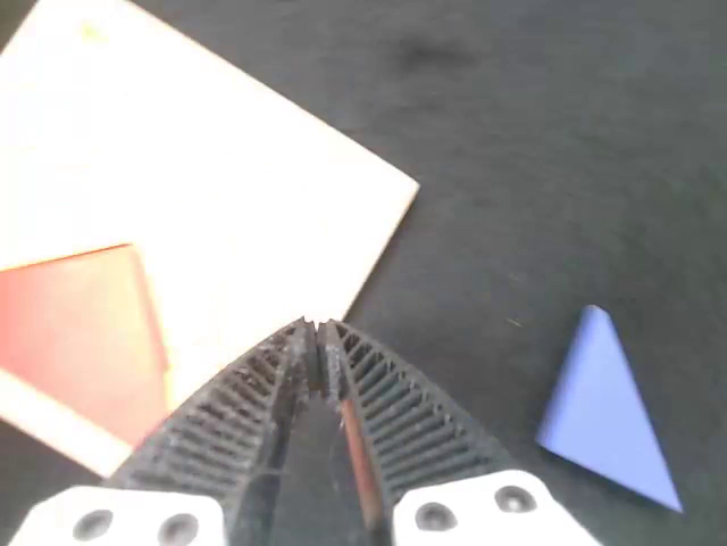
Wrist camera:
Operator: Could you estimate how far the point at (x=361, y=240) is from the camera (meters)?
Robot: 0.159 m
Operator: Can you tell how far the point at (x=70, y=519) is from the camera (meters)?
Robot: 0.070 m
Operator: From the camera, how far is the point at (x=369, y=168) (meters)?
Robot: 0.164 m
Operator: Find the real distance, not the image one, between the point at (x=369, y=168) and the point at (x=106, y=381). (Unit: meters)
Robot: 0.102 m
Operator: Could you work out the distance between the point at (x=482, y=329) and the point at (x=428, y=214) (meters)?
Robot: 0.041 m
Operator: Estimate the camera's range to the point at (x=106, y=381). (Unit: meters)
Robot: 0.152 m
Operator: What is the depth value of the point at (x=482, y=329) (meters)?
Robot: 0.166 m
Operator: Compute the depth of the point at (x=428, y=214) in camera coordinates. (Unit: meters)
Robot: 0.168 m
